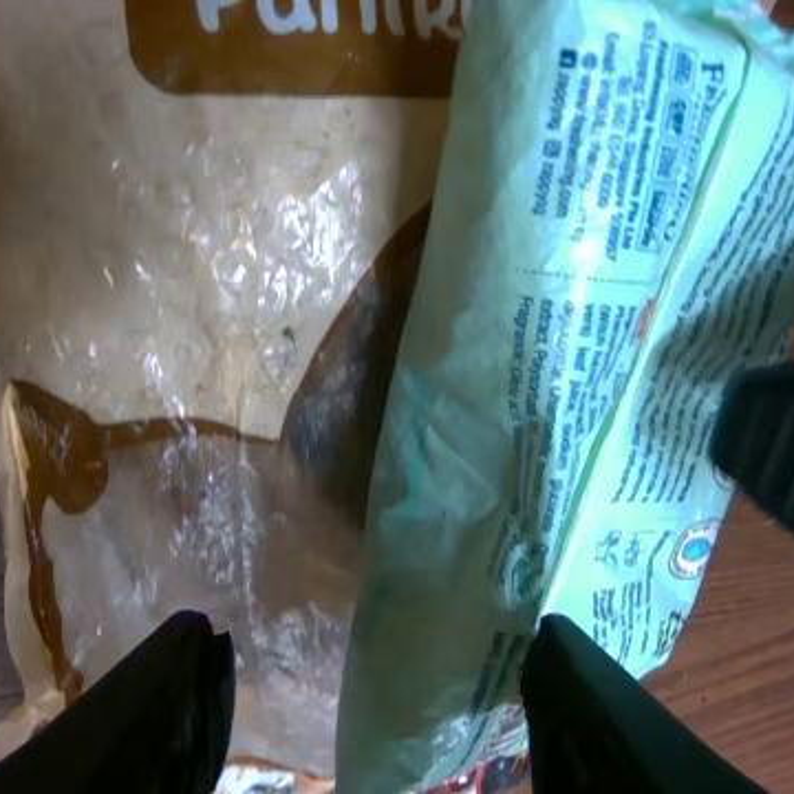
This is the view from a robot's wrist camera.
Camera distance of the pale green packet?
Answer:
87 mm.
Is it a move to the right to line the TCP up with the pale green packet? Answer yes or no.
Answer:
Yes.
Which vertical adjustment, up or down in the camera picture, aims the jaws straight at the pale green packet?
Answer:
Up.
